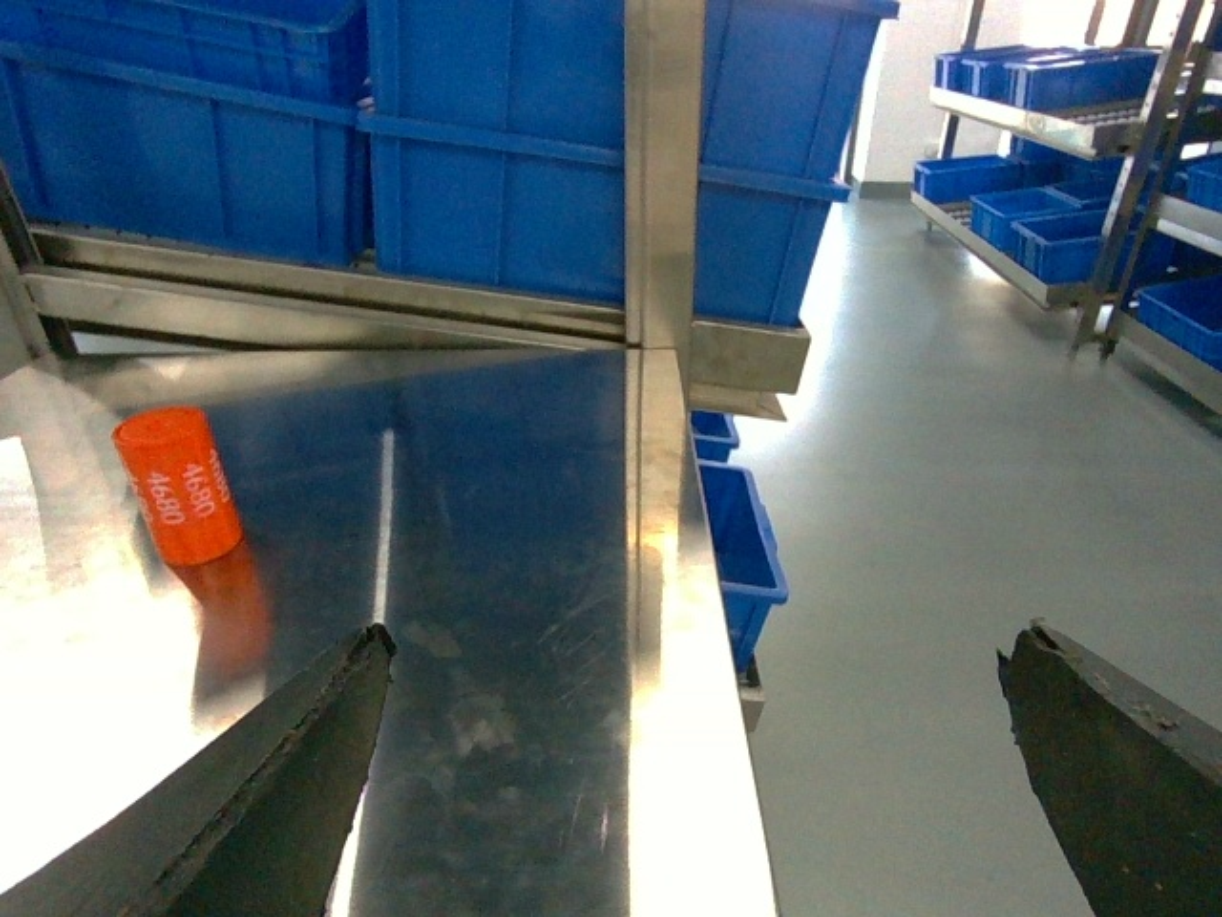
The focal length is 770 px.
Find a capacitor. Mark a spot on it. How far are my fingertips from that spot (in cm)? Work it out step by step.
Where the fingertips would meet: pixel (692, 649), depth ≈ 10.1 cm
Capacitor: pixel (176, 488), depth ≈ 42.9 cm
Ahead = object depth − fingertip depth = 42.9 − 10.1 = 32.8 cm
Right of the fingertips ≈ -26.0 cm
Down from the fingertips ≈ -1.6 cm
Straight-line distance = √(ahead² + right² + down²) = √(32.8² + (-26.0)² + (-1.6)²) = 41.9 cm
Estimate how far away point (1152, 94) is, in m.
2.445
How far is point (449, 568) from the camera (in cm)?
45.7
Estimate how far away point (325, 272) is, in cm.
76.5
